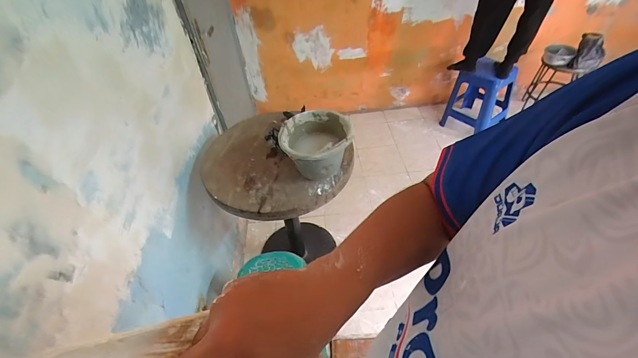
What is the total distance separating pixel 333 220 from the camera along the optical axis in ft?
6.491

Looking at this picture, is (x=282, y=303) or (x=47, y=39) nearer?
(x=282, y=303)

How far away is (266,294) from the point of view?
0.785ft

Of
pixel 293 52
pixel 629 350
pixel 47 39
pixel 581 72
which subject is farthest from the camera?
pixel 293 52

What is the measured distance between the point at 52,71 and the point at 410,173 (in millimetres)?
2008

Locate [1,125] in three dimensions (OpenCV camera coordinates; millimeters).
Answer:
(-523, -88, 508)

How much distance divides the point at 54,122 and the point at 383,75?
2188mm

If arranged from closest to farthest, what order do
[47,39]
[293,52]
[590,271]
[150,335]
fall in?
1. [590,271]
2. [150,335]
3. [47,39]
4. [293,52]

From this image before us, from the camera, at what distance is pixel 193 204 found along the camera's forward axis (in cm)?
128.4

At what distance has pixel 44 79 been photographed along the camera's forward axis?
1.976 ft

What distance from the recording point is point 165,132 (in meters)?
1.076

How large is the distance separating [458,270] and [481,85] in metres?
2.361

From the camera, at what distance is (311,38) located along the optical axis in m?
2.381

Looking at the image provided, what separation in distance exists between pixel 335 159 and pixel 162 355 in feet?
2.688

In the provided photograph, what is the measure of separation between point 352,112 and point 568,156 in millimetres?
2646

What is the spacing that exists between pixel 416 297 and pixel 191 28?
148.5 centimetres

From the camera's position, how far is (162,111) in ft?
3.536

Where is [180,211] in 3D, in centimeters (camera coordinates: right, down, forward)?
(-50.0, 11.8, 111.2)

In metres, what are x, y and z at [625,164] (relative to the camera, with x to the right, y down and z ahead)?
(0.180, -0.009, 0.182)

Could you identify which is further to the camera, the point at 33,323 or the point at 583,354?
the point at 33,323

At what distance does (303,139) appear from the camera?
1152mm

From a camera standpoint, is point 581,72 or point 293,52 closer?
point 581,72

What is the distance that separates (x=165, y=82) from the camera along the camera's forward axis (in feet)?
3.693
